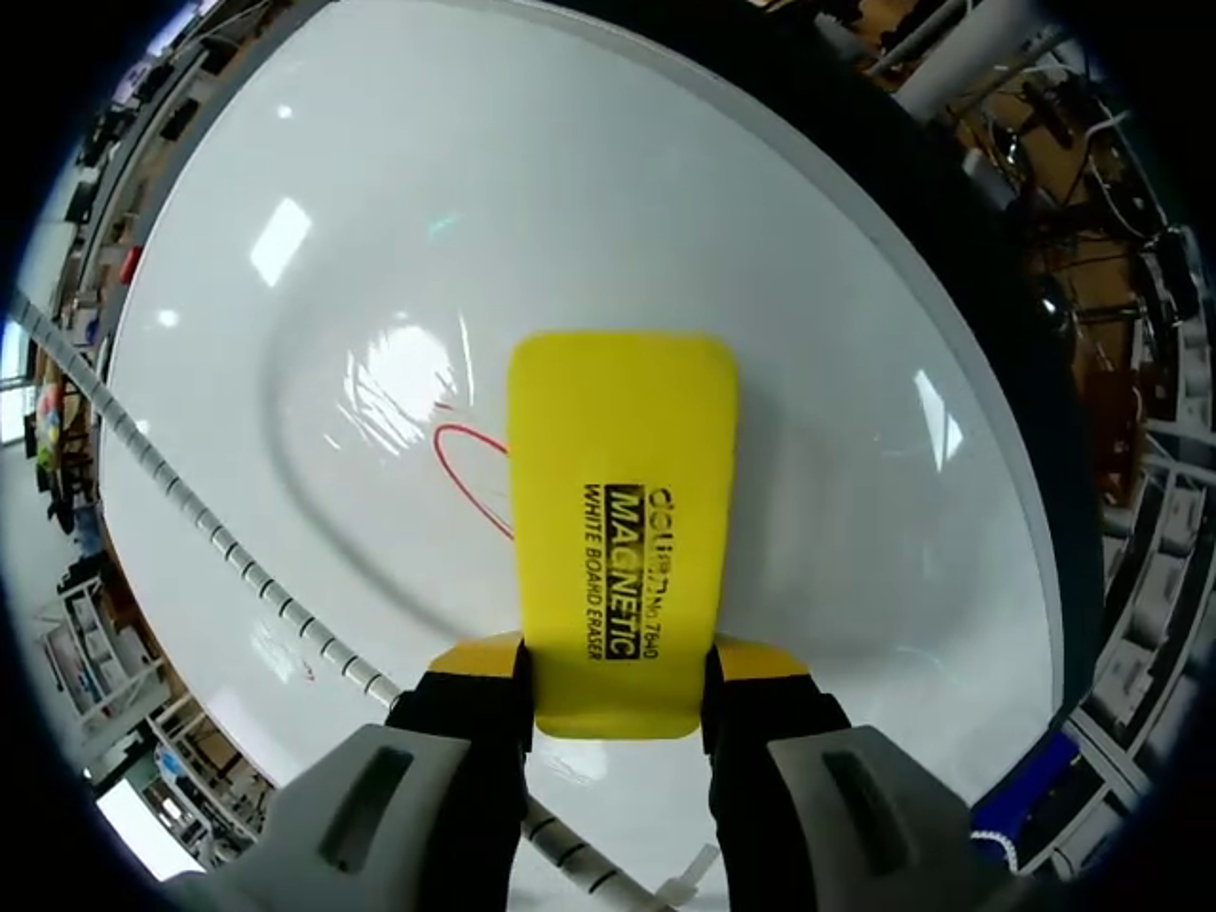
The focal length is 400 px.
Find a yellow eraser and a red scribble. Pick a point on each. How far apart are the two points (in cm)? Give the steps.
Yellow eraser: pixel (618, 417), depth ≈ 7.8 cm
Red scribble: pixel (458, 428), depth ≈ 11.4 cm
Offset in the image plane ≈ 4.8 cm
Depth offset = 11.4 − 7.8 = 3.6 cm
Total distance = √(offset in the image plane² + depth offset²) = √(4.8² + 3.6²) = 6.0 cm
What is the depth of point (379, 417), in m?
0.115
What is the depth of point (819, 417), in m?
0.108
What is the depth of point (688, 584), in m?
0.083
